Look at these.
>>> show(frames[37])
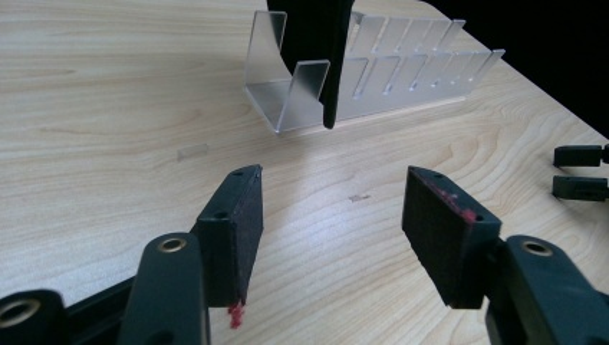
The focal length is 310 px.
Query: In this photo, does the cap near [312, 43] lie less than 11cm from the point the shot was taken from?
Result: Nope
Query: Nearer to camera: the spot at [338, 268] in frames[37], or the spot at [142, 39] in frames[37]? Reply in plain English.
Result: It looks like the spot at [338, 268] in frames[37] is nearer.
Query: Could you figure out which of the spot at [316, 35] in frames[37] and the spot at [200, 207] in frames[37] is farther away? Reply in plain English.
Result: The more distant is the spot at [316, 35] in frames[37].
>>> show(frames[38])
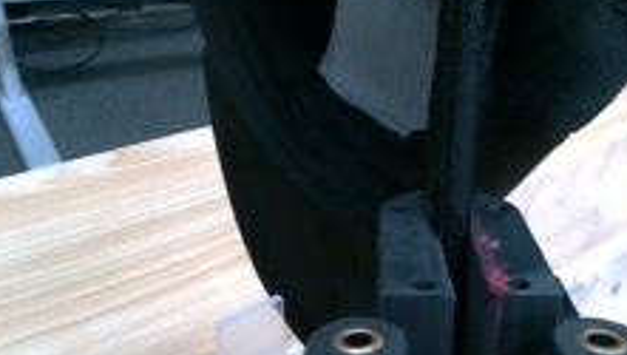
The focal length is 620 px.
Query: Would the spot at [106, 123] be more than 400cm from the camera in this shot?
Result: Nope
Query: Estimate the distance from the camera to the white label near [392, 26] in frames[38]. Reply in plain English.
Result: Depth: 12.6cm.
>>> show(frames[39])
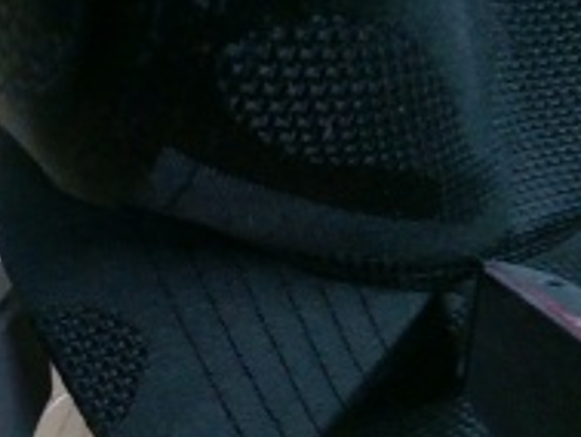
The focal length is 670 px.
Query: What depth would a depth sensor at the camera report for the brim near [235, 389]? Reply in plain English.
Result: Estimated at 10.3cm.
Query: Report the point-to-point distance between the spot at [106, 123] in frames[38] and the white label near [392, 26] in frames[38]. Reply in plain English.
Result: My estimate is 158.1cm.
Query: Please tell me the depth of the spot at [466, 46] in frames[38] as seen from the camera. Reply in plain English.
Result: It's roughly 8.8cm from the lens.
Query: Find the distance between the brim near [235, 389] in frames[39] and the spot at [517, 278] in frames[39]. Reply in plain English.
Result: The distance is about 4.4cm.
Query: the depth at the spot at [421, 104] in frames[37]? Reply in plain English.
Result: It's 35.7cm away.
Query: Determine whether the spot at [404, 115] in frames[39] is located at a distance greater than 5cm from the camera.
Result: Yep
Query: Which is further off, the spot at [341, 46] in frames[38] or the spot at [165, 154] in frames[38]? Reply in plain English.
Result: The spot at [165, 154] in frames[38] is deeper.
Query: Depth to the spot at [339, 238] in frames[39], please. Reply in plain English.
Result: About 9.8cm from the camera.
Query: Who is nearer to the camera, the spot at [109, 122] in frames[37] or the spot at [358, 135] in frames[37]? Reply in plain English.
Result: It looks like the spot at [109, 122] in frames[37] is nearer.
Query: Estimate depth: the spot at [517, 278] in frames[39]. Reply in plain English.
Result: Depth: 8.9cm.
